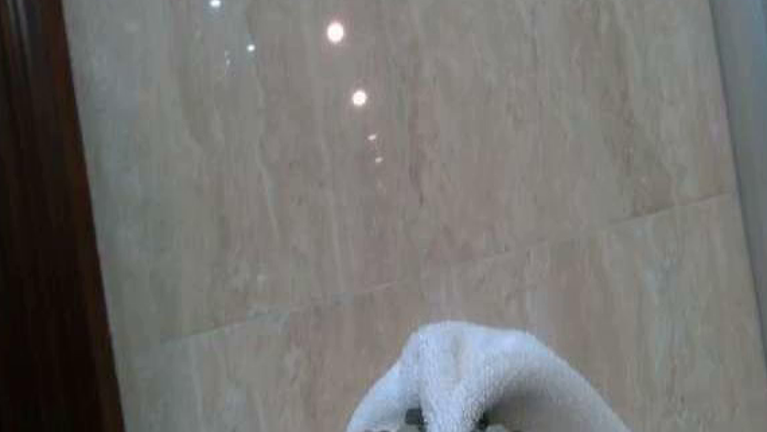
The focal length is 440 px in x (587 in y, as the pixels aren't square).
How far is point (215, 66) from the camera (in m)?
0.34
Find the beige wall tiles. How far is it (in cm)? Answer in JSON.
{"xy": [392, 191], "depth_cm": 34.2}
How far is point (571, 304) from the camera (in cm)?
34.1
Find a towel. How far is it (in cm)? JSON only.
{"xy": [489, 385], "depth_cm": 18.1}
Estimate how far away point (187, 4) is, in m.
0.34
